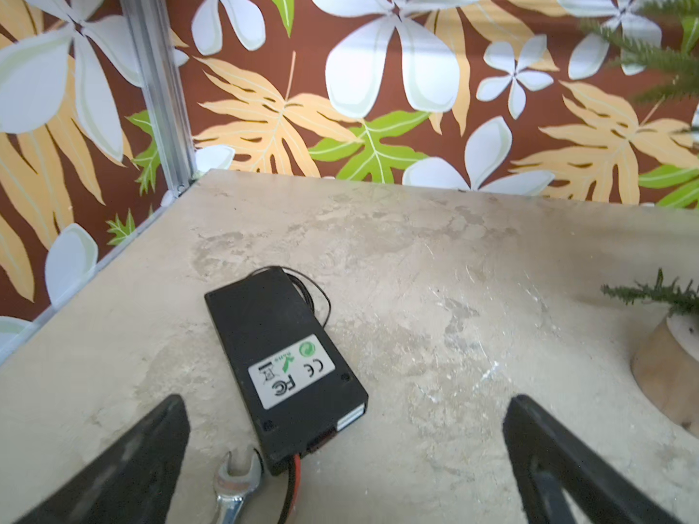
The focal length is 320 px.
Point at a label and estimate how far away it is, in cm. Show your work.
Location: (292, 373)
Edges: (256, 389), (325, 352)
Apparent span = sqrt((325 - 256)**2 + (389 - 352)**2) = 78 px
Actual span ~ 4.9 cm
Depth = focal length * actual span / apparent span = 320 * 4.9 / 78 = 20.1 cm
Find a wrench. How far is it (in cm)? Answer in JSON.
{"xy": [236, 483], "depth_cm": 17.8}
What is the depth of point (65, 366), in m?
0.24
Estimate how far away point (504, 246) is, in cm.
38.5
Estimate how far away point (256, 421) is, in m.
0.19
